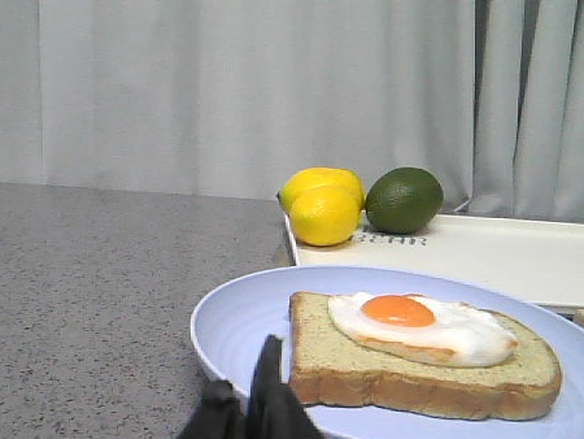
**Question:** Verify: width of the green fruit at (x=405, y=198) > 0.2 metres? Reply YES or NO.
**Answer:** NO.

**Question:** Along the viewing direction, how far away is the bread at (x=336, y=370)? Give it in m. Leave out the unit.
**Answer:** 0.312

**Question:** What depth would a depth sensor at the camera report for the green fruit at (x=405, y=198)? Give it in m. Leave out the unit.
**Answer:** 0.628

